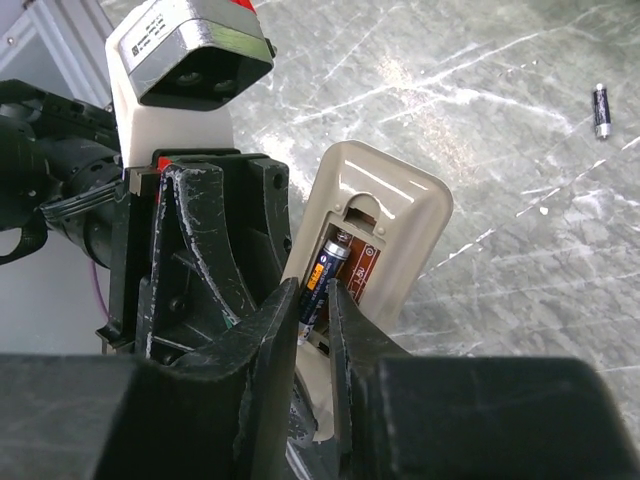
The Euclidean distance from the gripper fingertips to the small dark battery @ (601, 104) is 31.1 centimeters.
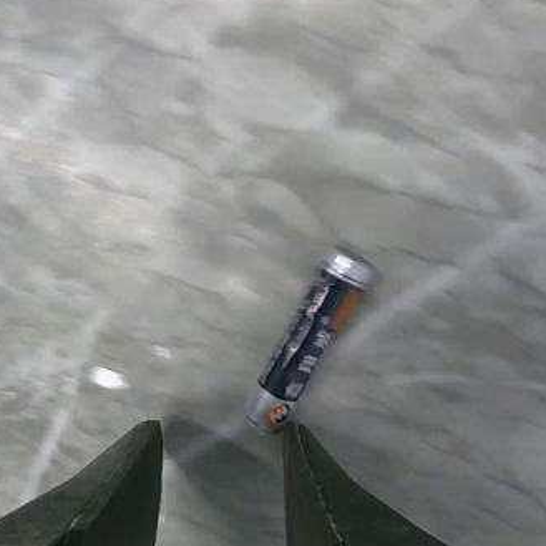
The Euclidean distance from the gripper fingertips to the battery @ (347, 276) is 4.6 centimeters.
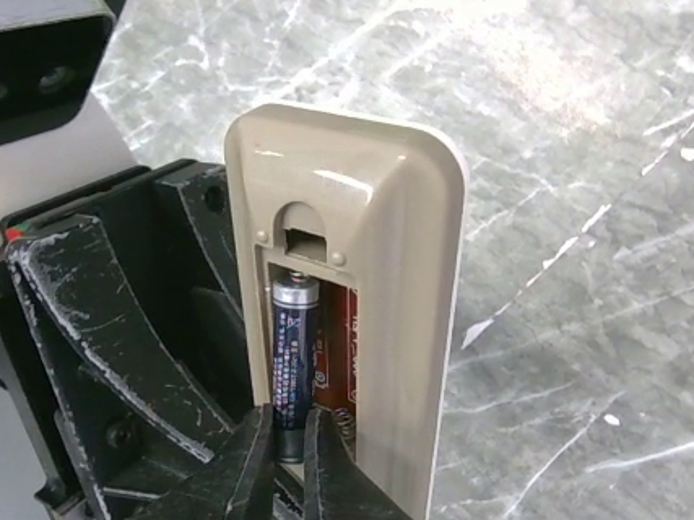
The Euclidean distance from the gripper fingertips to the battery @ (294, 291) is 3.4 centimeters.
